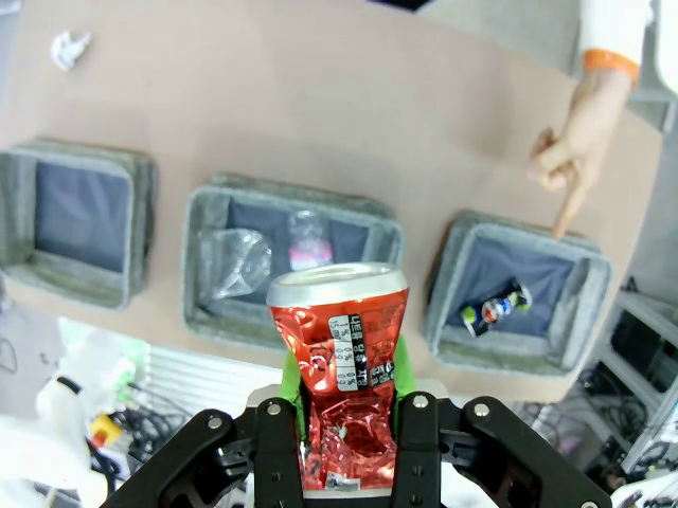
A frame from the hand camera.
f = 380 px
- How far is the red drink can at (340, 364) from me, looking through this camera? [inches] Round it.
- roughly 5 inches
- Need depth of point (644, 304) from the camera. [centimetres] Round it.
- roughly 138 centimetres
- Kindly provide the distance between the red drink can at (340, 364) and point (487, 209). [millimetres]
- roughly 517 millimetres
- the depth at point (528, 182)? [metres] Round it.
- roughly 0.55 metres
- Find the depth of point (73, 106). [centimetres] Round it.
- roughly 48 centimetres
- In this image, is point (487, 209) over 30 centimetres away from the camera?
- yes
